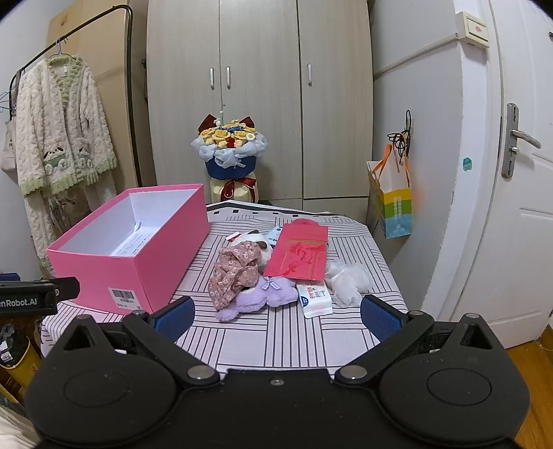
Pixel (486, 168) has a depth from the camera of 20 in.
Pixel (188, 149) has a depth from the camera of 43 in.
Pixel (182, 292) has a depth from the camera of 16 in.
